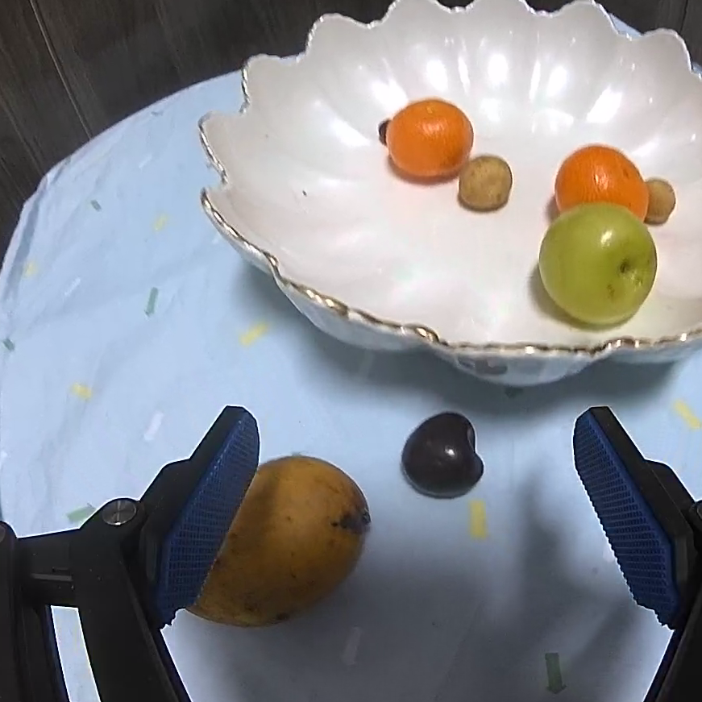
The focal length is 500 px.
### Wider than 0.01 m? I mean the dark cherry near (442, 463). Reply YES or NO.
YES.

### open gripper how much for the small brown fruit near (486, 176), in m?
0.026

### the green apple vs the white scalloped bowl, which is further away
white scalloped bowl

### Of the dark cherry near (442, 463) and the small brown fruit near (486, 176), which has the smaller depth?
dark cherry

